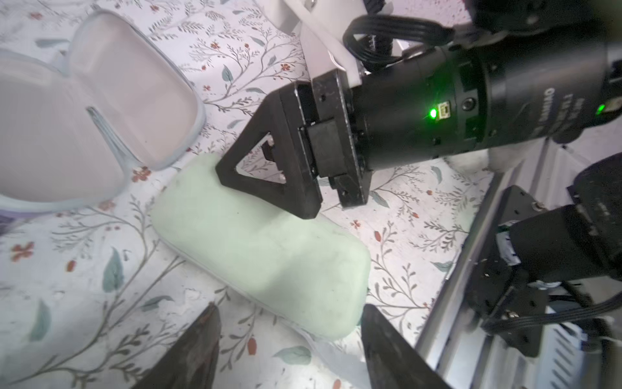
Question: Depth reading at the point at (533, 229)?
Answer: The camera is 230 mm from the point at (533, 229).

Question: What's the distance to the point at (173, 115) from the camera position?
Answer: The point at (173, 115) sits about 229 mm away.

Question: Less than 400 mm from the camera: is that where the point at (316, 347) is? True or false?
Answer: true

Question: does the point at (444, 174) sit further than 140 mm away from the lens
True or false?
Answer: true

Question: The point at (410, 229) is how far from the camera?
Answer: 245 mm or so.

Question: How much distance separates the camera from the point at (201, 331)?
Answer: It's roughly 76 mm from the lens.

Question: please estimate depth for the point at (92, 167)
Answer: I'd say 192 mm.

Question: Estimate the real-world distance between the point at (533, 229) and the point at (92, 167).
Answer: Around 437 mm.

